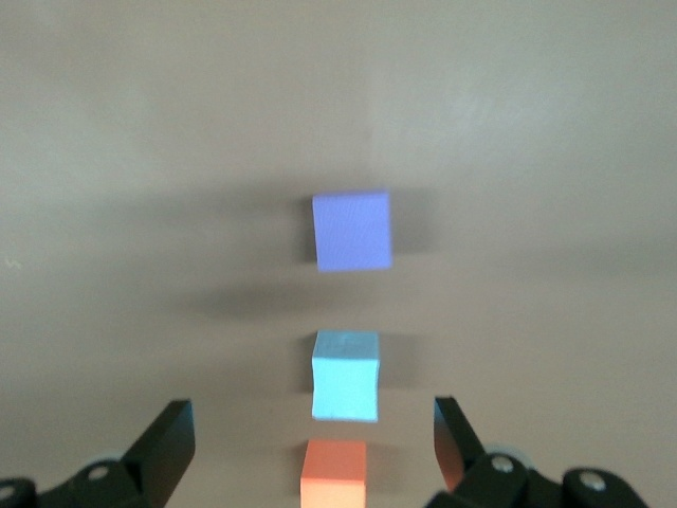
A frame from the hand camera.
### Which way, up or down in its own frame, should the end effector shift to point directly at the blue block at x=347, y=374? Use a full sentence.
In the tool frame, pointing straight at the blue block at x=347, y=374 requires the gripper to move down.

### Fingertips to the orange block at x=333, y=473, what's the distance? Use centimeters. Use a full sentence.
The distance separating the orange block at x=333, y=473 from the fingertips is 28.3 cm.

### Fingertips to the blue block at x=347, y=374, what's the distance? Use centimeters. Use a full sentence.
The distance separating the blue block at x=347, y=374 from the fingertips is 20.1 cm.

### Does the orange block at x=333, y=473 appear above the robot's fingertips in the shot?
No.

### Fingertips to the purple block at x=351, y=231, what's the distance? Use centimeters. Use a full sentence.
The distance separating the purple block at x=351, y=231 from the fingertips is 18.7 cm.

